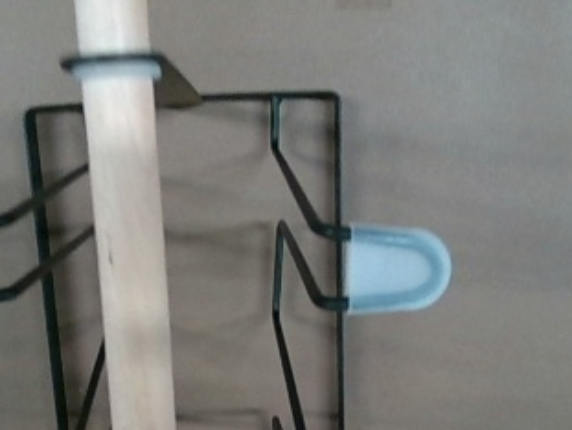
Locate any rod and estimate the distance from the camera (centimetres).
(137, 370), 13.2cm

